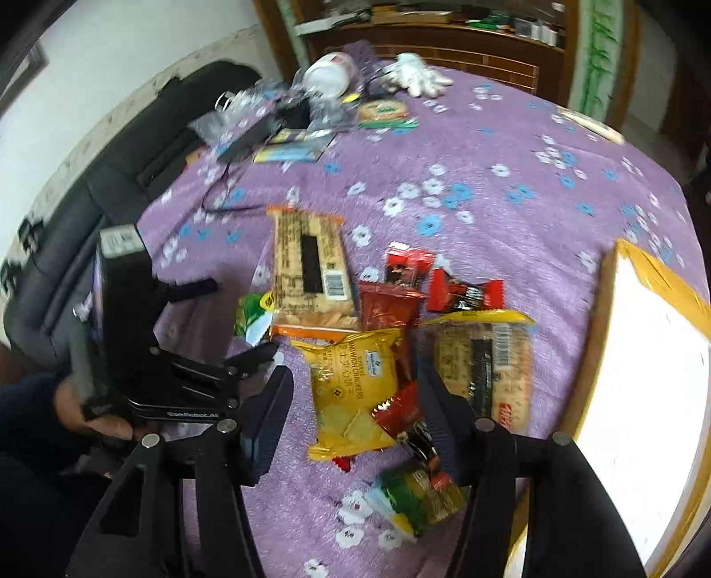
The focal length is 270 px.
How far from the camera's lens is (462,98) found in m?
0.358

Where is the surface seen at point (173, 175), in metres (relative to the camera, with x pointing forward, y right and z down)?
(0.929, -0.809, -0.554)

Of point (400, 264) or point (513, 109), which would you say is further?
point (513, 109)

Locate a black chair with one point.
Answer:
[111, 187]

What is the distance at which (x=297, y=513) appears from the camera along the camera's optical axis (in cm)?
15.2

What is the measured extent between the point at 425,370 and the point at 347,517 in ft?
0.439

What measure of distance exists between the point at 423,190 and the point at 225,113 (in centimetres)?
111.8

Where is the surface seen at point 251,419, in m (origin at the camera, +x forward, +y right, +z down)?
(0.080, -0.034, 0.040)

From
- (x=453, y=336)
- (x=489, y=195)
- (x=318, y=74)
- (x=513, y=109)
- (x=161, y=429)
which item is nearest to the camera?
(x=453, y=336)

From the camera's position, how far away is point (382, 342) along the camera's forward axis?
16.0cm

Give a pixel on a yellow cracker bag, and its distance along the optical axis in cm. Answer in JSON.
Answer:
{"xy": [355, 392], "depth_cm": 14.9}

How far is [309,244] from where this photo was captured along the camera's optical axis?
0.218m

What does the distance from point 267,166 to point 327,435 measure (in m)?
0.353

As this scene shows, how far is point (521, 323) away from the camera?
0.515 feet

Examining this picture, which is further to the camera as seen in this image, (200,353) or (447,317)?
(200,353)

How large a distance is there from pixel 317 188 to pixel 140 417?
0.287 m

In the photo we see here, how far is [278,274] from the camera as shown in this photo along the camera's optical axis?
193 mm

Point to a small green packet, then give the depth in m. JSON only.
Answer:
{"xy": [418, 497], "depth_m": 0.127}

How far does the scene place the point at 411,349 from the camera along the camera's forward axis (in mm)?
177

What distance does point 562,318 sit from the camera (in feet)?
0.593

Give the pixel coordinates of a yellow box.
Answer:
(653,369)
